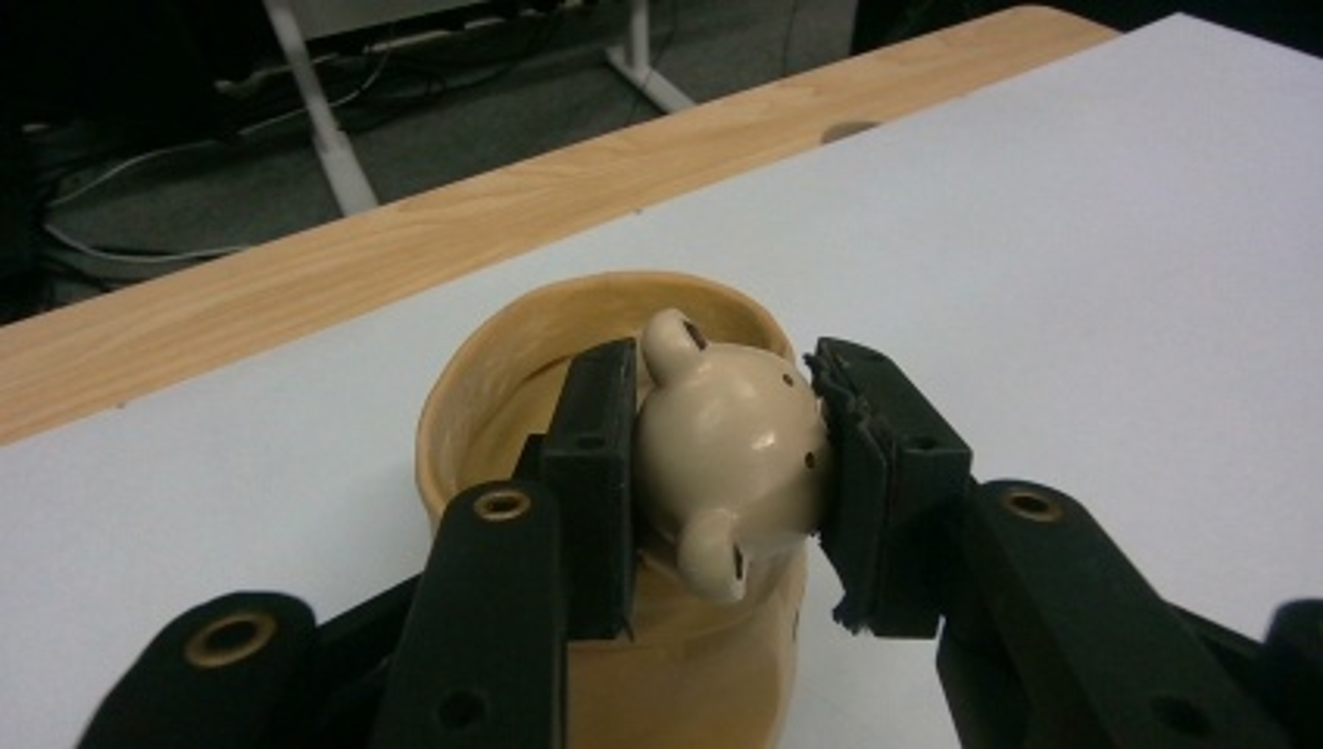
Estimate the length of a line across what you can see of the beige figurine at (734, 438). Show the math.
True size ≈ 3.4 cm
Endpoints: (725, 601), (739, 349)
Size in the image = √((739 - 725)² + (601 - 349)²) = 252 px
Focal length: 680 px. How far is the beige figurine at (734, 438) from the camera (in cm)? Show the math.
Distance = focal length · true size / size in the image = 680 · 3.4 / 252 = 9.2 cm
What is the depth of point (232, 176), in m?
1.491
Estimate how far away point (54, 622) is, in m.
0.174
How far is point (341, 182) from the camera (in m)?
1.399
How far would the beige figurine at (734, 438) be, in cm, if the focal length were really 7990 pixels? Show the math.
Distance = focal length · true size / size in the image = 7990 · 3.4 / 252 = 107.8 cm
